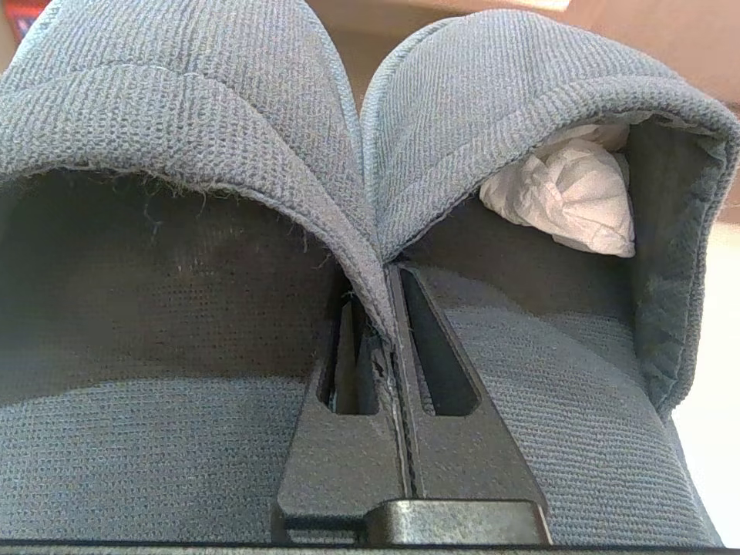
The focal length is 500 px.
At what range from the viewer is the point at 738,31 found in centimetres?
112.1

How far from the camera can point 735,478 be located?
71.6cm

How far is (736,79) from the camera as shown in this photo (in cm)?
116.3

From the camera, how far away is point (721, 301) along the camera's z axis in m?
0.884

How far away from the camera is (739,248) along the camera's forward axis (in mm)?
954

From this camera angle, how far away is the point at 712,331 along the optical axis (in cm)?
84.6

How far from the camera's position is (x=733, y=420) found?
2.506 ft

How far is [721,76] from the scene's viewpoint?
3.819 ft

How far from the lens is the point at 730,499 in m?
0.699
